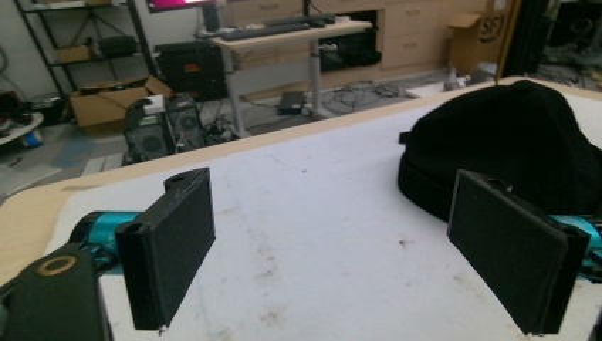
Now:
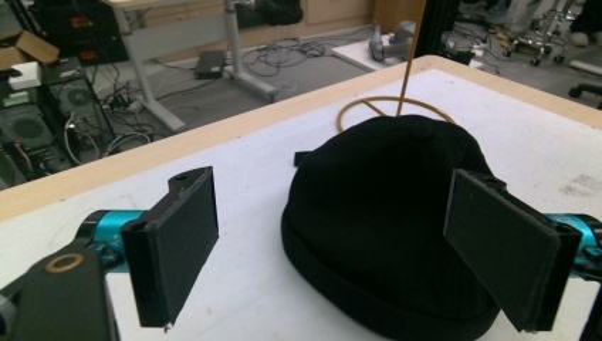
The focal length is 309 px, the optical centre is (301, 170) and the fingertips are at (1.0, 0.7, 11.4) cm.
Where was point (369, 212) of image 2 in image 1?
[477, 151]
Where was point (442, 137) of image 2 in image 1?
[540, 89]
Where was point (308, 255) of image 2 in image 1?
[425, 180]
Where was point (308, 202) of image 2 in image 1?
[422, 150]
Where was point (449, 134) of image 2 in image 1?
[545, 89]
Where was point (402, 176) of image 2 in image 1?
[506, 120]
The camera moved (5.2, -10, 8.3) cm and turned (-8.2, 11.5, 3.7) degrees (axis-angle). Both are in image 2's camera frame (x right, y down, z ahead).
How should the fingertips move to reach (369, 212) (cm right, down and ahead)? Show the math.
Match in image 1: (477, 151)
Lens distortion: small
With the camera's turn undone = (477, 151) rotated by (8.2, -11.5, -3.7) degrees = (402, 101)
Disparity in y = 101 - 212 = -111 px
Pixels from centre = 101 - 170 = -69 px
Depth = (focal length · move down - pixels from centre · move ahead) / disparity = (309 · (-10) - (-69) · 8.3) / (-111) = (-3090 - (-572.7)) / (-111) = -2517.3 / (-111) = 22.7 cm
Right of the camera = (x - centre x) · depth / focal length = (369 - 301) · 22.7 / 309 = 5.0 cm
Down from the camera = (y - centre y) · depth / focal length = (212 - 170) · 22.7 / 309 = 3.1 cm
Offset = (right, down, depth) - fingertips = (5.0, 3.1, 22.7) - (1.0, 0.7, 11.4) = (4.0, 2.4, 11.3) cm
Between the fingers? no
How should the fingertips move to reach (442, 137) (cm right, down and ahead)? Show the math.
Match in image 1: (540, 89)
Lens distortion: small
With the camera's turn undone = (540, 89) rotated by (8.2, -11.5, -3.7) degrees = (455, 40)
Disparity in y = 40 - 137 = -97 px
Pixels from centre = 40 - 170 = -130 px
Depth = (focal length · move down - pixels from centre · move ahead) / disparity = (309 · (-10) - (-130) · 8.3) / (-97) = (-3090 - (-1079)) / (-97) = -2011 / (-97) = 20.7 cm
Right of the camera = (x - centre x) · depth / focal length = (442 - 301) · 20.7 / 309 = 9.4 cm
Down from the camera = (y - centre y) · depth / focal length = (137 - 170) · 20.7 / 309 = -2.2 cm
Offset = (right, down, depth) - fingertips = (9.4, -2.2, 20.7) - (1.0, 0.7, 11.4) = (8.4, -2.9, 9.3) cm
Between the fingers? no
